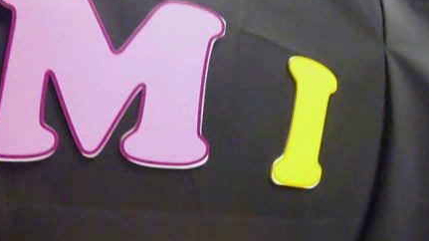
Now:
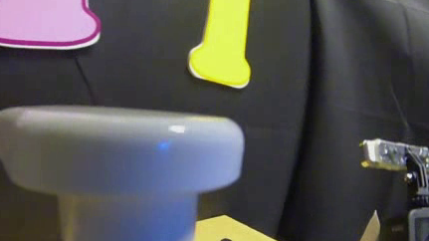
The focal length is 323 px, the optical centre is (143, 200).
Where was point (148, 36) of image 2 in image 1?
[243, 152]
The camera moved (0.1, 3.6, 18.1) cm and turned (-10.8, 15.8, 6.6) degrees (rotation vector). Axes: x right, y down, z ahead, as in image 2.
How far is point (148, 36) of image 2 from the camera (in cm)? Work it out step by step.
Match in image 1: (243, 152)
Lens distortion: too large to triangulate
Depth by eye ≈ 39.6 cm
